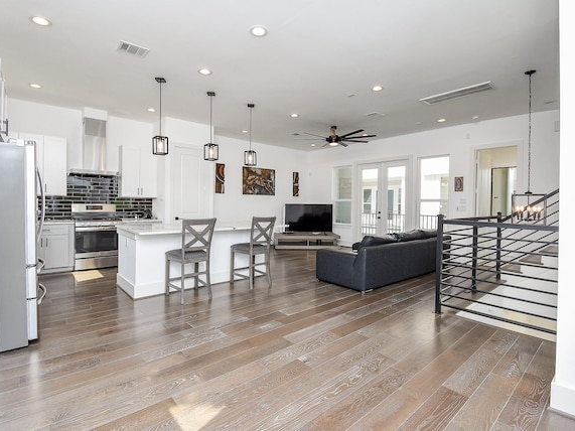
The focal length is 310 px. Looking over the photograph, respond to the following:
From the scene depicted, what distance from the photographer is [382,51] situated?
333 cm

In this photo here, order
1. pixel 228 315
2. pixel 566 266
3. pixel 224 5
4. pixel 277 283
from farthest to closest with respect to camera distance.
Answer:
pixel 277 283 > pixel 228 315 > pixel 224 5 > pixel 566 266

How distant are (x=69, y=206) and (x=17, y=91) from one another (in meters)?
1.96

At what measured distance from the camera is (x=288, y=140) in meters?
7.90

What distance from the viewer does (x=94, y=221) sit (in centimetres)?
540

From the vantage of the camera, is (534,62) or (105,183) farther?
(105,183)

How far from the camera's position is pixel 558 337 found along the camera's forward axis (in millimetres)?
1838

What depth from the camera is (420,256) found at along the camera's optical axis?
16.0ft

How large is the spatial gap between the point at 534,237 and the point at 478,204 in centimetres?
135

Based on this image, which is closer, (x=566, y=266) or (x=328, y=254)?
(x=566, y=266)

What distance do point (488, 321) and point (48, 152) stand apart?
668 cm

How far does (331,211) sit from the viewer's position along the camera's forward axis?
340 inches

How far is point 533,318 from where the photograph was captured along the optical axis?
4388 millimetres

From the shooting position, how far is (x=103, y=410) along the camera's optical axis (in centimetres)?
175

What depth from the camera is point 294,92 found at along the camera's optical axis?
4.54 m

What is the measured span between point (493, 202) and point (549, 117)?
2802mm

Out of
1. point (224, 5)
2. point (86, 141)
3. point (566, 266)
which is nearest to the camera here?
point (566, 266)

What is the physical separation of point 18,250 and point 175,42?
2.39 metres

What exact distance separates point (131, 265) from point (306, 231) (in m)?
5.27

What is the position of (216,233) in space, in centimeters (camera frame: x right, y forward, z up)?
(-103, 448, -25)

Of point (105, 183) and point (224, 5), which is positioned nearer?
point (224, 5)

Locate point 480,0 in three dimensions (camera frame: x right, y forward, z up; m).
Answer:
(1.55, 2.49, 1.72)

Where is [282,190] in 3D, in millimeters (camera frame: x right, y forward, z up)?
(-145, 8921, 709)
